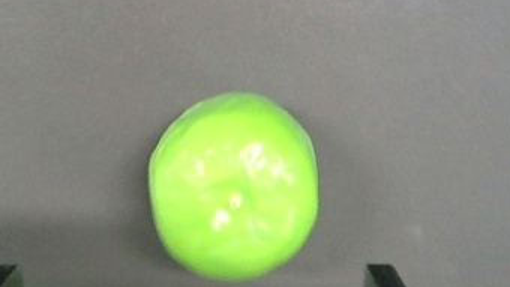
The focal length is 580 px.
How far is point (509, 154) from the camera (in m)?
0.289
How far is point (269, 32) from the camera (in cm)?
28.9
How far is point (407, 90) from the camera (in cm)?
28.9
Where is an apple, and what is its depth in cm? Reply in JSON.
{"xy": [234, 185], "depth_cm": 22.5}
